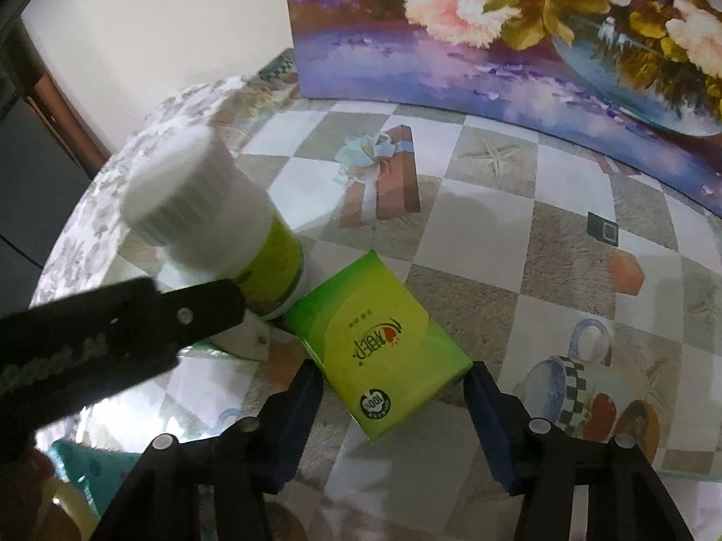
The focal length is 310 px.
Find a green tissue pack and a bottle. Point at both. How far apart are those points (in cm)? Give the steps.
Green tissue pack: at (377, 346), depth: about 10.6 cm
Bottle: at (216, 225), depth: about 9.8 cm
Gap in the image plane: about 7.3 cm
Depth gap = 10.6 - 9.8 = 0.8 cm
Distance = sqrt(gap in the image plane^2 + depth gap^2) = sqrt(7.3^2 + 0.8^2) = 7.3 cm
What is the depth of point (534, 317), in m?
0.149
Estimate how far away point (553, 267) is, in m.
0.158
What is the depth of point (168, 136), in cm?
29.4
